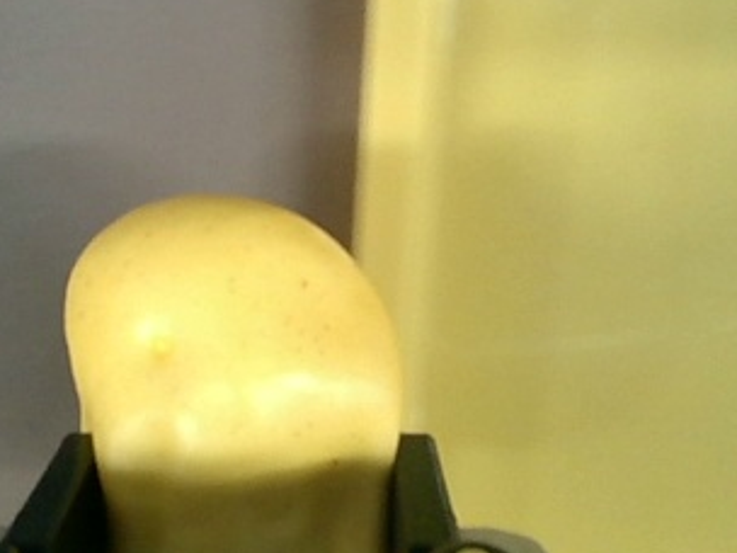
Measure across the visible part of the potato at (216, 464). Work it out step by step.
True span ~ 4.7 cm
Edge pixels: (101, 476), (398, 446)
Span in pixels = sqrt((398 - 101)**2 + (476 - 446)**2) = 299 px
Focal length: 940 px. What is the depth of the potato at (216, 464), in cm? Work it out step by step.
Distance from the camera = focal length * true span / span in pixels = 940 * 4.7 / 299 = 14.8 cm
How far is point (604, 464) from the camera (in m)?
0.28
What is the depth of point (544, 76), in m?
0.24
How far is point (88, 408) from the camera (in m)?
0.15
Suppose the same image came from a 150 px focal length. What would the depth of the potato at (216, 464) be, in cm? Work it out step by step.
Distance from the camera = focal length * true span / span in pixels = 150 * 4.7 / 299 = 2.4 cm
